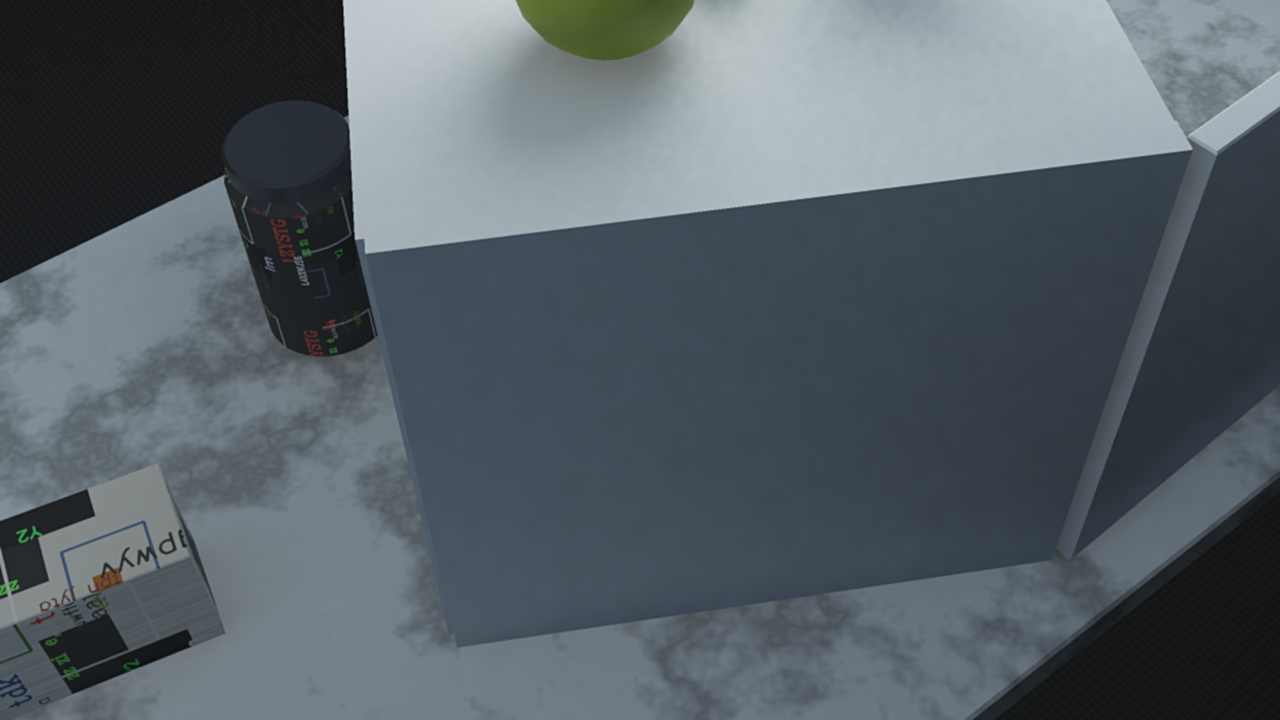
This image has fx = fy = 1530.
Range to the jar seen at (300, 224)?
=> 81.3 cm
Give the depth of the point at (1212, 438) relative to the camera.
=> 84.3 cm
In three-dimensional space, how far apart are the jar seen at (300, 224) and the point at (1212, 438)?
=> 51.0 cm
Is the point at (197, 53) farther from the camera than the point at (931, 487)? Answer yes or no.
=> Yes
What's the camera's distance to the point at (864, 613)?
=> 78.6 cm
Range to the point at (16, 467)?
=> 85.8 cm
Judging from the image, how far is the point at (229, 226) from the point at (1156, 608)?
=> 130.7 cm
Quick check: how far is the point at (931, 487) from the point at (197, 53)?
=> 211.8 cm
